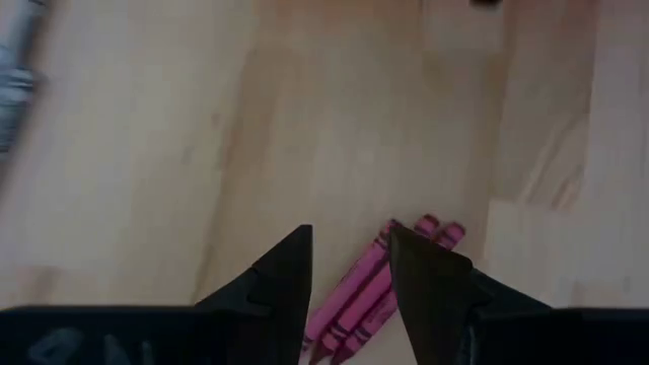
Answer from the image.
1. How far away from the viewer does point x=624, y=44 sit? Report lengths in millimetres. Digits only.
178
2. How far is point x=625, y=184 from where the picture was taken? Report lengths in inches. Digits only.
6.6
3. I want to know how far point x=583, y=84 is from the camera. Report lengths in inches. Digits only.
6.9
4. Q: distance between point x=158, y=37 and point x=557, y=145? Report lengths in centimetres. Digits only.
22.4
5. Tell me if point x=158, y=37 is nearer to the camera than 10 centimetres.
no
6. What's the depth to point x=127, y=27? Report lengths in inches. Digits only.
7.2
